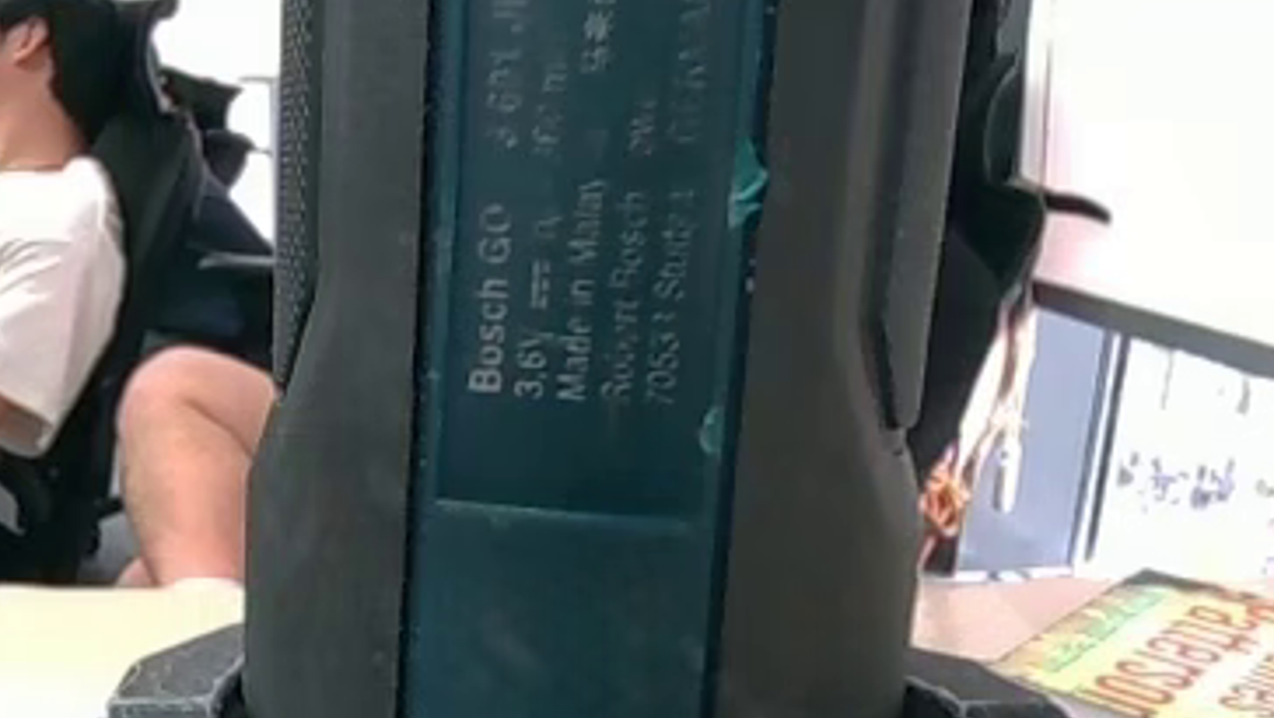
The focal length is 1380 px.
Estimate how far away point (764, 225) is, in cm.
6.2
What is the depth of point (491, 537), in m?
0.07
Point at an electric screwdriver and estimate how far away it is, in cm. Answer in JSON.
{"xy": [621, 68], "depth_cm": 6.1}
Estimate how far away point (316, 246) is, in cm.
6.7
